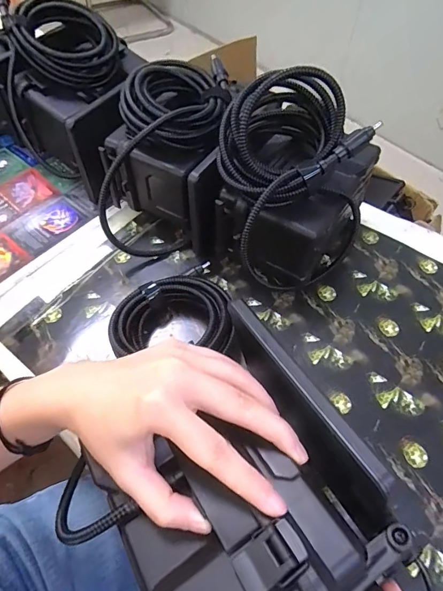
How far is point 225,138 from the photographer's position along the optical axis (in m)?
0.37

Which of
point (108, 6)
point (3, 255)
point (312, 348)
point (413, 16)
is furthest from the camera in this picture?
point (108, 6)

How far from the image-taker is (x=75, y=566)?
0.40 meters

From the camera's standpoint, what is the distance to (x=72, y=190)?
20.94 inches

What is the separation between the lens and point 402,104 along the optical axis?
1.63m

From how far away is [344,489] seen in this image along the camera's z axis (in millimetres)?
343

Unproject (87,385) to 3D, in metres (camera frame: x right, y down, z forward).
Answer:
(-0.085, 0.057, 0.255)

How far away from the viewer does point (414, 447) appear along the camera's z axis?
0.35m

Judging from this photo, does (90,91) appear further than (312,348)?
Yes

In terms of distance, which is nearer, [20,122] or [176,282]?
[176,282]

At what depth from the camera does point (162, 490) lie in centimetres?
22.6

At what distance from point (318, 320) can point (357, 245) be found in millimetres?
116

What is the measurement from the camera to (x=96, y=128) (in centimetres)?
45.0

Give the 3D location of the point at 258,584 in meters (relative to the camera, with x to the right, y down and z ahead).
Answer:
(0.017, 0.137, 0.189)

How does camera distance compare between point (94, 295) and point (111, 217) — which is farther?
point (111, 217)

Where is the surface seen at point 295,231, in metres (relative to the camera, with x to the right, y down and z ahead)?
(0.069, -0.059, 0.371)

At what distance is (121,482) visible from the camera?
0.23 metres

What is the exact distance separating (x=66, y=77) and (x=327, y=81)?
32.2 cm

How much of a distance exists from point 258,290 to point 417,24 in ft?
5.30

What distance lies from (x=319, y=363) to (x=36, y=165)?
1.497 ft

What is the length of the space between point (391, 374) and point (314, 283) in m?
0.13

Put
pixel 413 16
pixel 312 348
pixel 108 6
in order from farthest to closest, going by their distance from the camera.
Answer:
pixel 108 6
pixel 413 16
pixel 312 348

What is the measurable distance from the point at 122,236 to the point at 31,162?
188 millimetres
